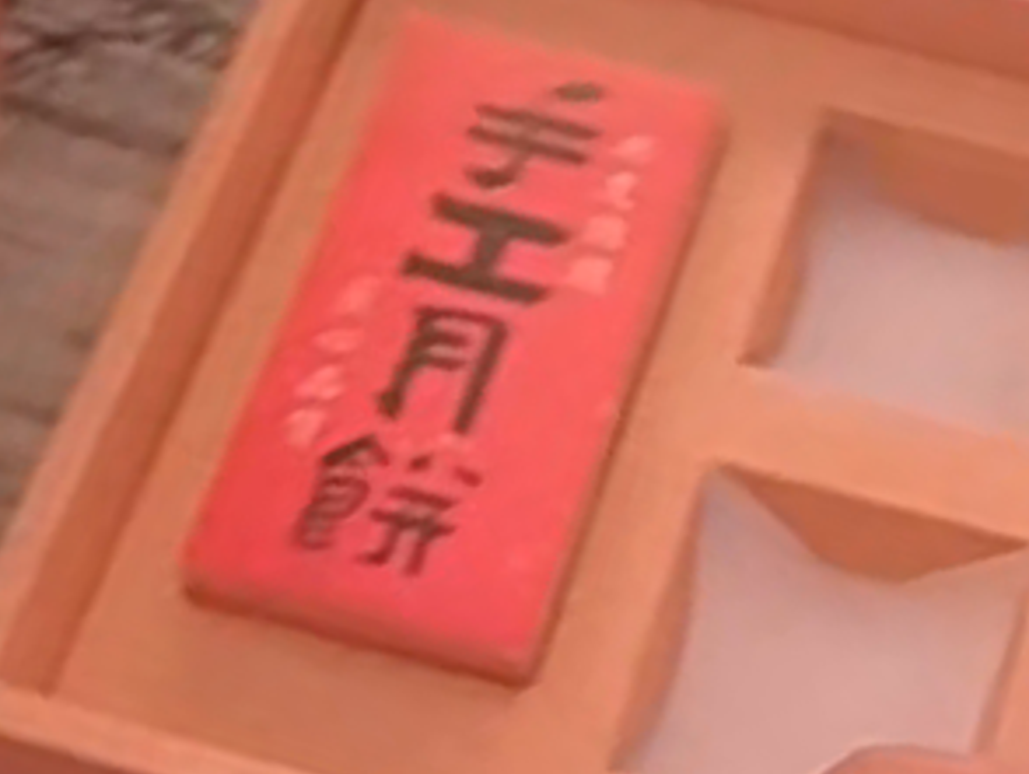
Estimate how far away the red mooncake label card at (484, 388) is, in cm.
52.9
